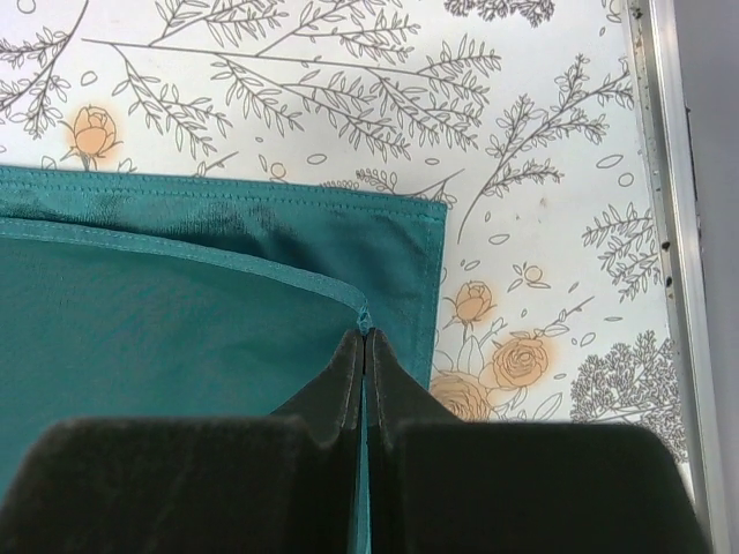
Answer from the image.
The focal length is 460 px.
### If I'm looking through this camera, how far away is pixel (x=465, y=195), in metres? Just the number.
0.192

### please estimate depth for pixel (x=443, y=107)
I need it in metres. Just the number.
0.182

### From the camera's point of view, is pixel (x=695, y=256) or pixel (x=202, y=38) farther away?
pixel (x=695, y=256)

### Quick one: depth of pixel (x=363, y=60), in metres? Just the number.
0.175

### How far into the scene is pixel (x=7, y=332), counting from the camera, in metres? Just the number.
0.197

### depth from camera for pixel (x=30, y=434)
I need it in metres. Just the number.
0.211

